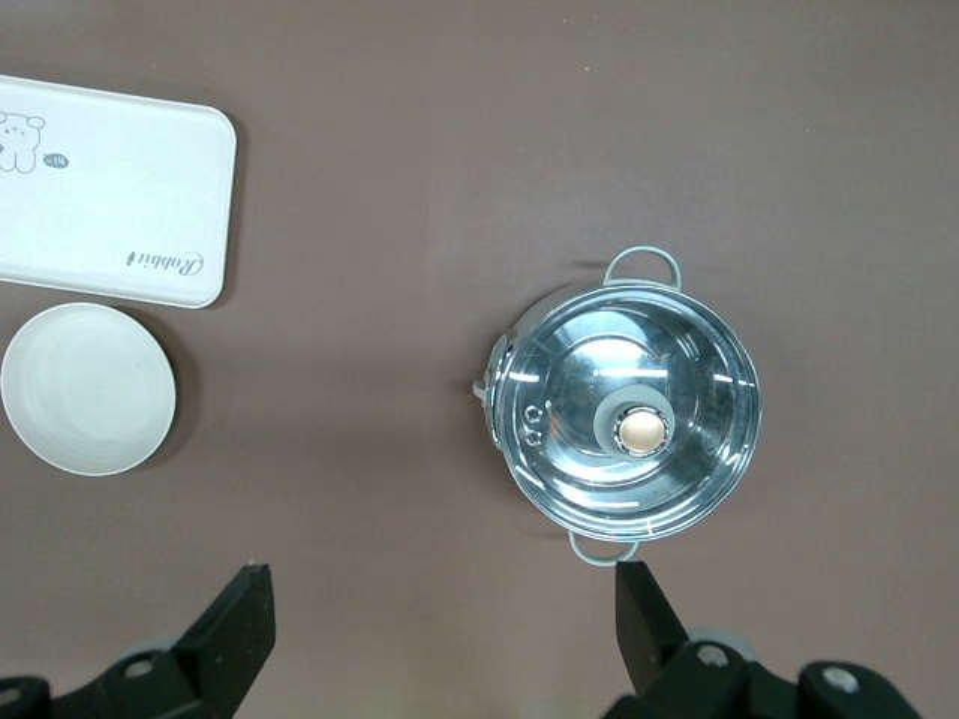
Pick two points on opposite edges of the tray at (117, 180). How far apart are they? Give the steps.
Real size ≈ 22.2 cm
Opposite edges: (95, 292), (124, 95)
Size in the image = √((124 - 95)² + (292 - 95)²) = 199 px
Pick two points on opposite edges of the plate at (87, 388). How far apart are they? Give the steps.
Real size ≈ 19.9 cm
Opposite edges: (24, 325), (151, 452)
Size in the image = √((151 - 24)² + (452 - 325)²) = 180 px
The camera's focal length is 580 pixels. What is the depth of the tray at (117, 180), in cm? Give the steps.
Distance from the camera = focal length × real size / size in the image = 580 × 22.2 / 199 = 64.7 cm
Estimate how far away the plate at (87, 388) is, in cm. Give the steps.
Distance from the camera = focal length × real size / size in the image = 580 × 19.9 / 180 = 64.1 cm
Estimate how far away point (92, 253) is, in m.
0.655
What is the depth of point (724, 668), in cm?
10.0
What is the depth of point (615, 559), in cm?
69.2
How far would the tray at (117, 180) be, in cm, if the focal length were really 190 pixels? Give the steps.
Distance from the camera = focal length × real size / size in the image = 190 × 22.2 / 199 = 21.2 cm
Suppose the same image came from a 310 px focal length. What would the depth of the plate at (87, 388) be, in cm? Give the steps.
Distance from the camera = focal length × real size / size in the image = 310 × 19.9 / 180 = 34.3 cm
